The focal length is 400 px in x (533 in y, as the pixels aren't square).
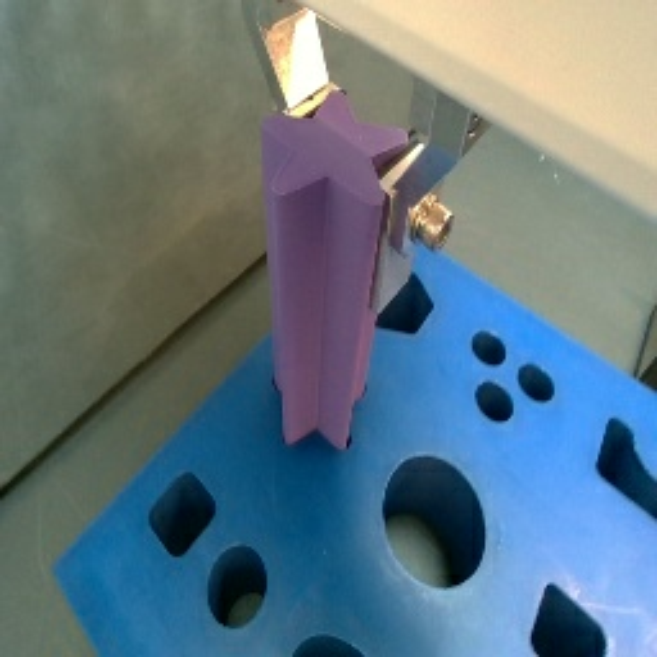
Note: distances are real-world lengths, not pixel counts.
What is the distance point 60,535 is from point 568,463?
252 mm

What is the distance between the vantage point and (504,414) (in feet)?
0.667

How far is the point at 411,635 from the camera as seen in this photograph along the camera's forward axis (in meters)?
0.145

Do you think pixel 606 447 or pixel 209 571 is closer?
pixel 209 571

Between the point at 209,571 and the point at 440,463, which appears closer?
the point at 209,571

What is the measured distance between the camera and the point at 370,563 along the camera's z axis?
6.19 inches

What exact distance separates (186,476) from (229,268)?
141 mm

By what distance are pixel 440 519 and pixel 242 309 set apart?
0.551ft

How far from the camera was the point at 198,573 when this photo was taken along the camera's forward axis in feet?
0.501

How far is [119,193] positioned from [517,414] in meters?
0.245

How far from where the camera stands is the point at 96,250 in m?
0.238

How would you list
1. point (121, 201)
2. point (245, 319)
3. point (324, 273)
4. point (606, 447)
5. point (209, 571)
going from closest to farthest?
point (324, 273) → point (209, 571) → point (606, 447) → point (121, 201) → point (245, 319)

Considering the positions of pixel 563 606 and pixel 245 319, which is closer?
pixel 563 606

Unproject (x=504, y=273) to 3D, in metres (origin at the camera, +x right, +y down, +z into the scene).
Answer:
(0.147, -0.035, 0.321)

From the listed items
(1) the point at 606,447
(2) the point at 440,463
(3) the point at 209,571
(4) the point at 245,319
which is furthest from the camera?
(4) the point at 245,319

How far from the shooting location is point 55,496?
0.709ft

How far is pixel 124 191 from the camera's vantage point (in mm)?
249

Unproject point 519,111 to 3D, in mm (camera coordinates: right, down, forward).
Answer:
(32, -27, 65)

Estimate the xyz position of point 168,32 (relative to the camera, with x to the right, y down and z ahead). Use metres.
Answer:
(-0.103, -0.151, 0.268)

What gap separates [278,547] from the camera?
0.159 metres

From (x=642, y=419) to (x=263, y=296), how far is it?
0.231m

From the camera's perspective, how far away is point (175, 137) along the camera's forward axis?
0.885 feet

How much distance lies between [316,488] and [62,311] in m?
0.166
